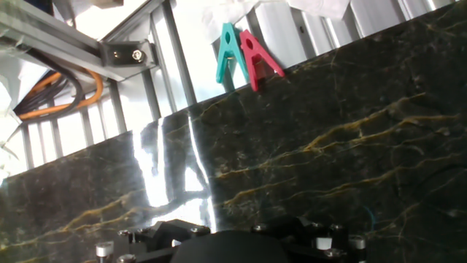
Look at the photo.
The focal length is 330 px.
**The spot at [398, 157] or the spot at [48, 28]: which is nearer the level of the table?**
The spot at [398, 157]

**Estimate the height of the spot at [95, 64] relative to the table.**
About 46 mm

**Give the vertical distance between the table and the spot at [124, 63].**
About 20 mm

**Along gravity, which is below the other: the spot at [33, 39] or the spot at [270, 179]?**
The spot at [270, 179]

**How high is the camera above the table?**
About 288 mm

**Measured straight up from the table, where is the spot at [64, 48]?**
About 81 mm

